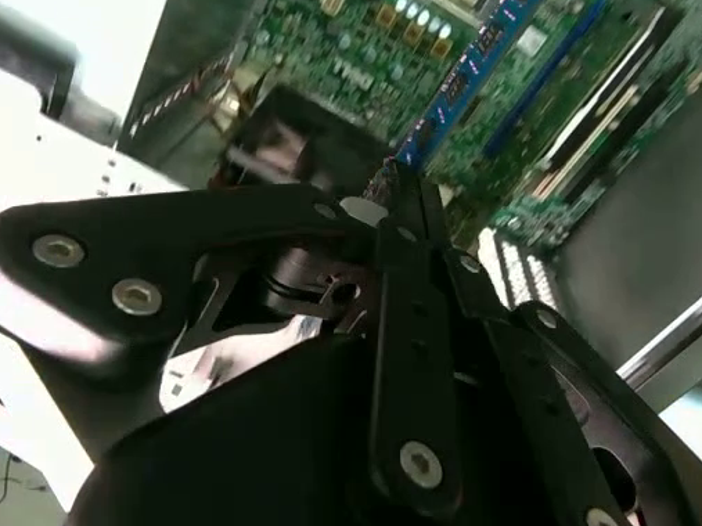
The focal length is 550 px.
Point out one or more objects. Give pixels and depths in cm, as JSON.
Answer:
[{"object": "ram", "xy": [478, 53], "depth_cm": 15.8}, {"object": "green motherboard", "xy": [341, 32], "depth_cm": 31.8}]

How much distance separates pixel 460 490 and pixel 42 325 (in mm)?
57

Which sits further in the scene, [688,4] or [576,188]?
[576,188]

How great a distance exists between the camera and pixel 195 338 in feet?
0.338

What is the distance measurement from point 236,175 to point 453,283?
12.9 cm

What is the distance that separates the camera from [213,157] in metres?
0.269

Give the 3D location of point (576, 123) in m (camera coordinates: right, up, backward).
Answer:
(0.111, 0.068, -0.263)

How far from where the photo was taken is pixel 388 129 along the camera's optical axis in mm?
348

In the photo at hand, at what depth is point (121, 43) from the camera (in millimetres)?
195

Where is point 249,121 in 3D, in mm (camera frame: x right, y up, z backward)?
(-47, 66, -252)

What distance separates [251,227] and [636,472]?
0.082 meters

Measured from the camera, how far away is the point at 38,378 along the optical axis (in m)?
0.073

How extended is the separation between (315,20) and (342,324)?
25.7 cm

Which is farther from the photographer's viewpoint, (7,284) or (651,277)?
(651,277)

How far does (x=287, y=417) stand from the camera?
7.4 centimetres

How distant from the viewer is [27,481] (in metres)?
1.962

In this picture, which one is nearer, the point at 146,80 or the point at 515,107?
the point at 146,80

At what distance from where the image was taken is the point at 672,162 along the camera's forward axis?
0.302 meters
